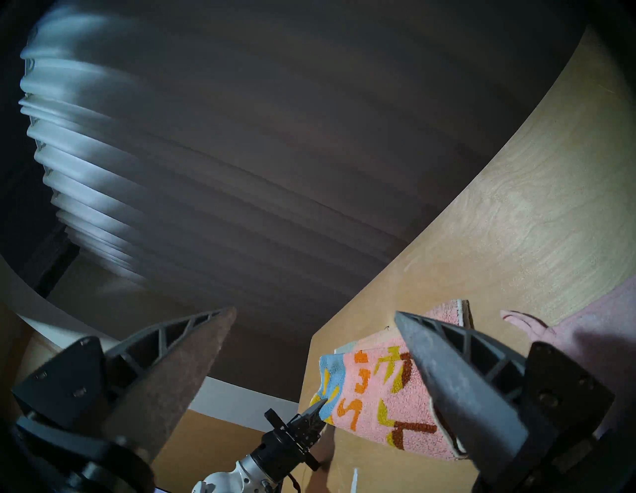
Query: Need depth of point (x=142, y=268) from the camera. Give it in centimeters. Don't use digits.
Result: one hundred eighty-four centimetres
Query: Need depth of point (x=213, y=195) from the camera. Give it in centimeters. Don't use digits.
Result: one hundred fourteen centimetres
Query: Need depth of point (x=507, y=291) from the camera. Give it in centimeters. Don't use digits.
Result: twenty-one centimetres
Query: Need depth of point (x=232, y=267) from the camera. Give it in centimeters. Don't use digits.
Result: one hundred fifty-three centimetres
